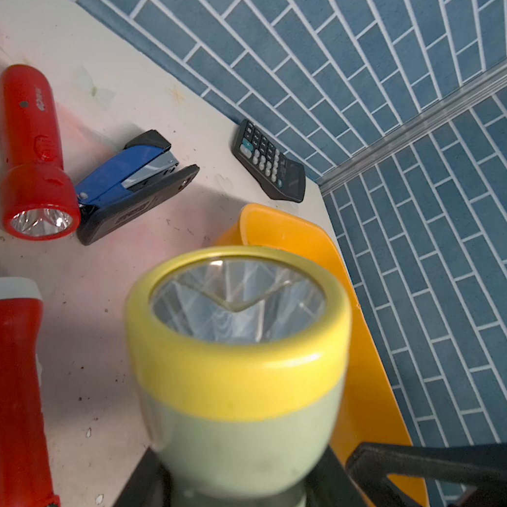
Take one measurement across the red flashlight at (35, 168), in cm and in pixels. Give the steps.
True size ~ 12.3 cm
Endpoints: (25, 65), (43, 239)
Size in the image = sqrt((43 - 25)**2 + (239 - 65)**2) = 175 px
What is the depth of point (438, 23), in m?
0.529
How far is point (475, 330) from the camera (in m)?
0.608
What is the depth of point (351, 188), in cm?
81.4
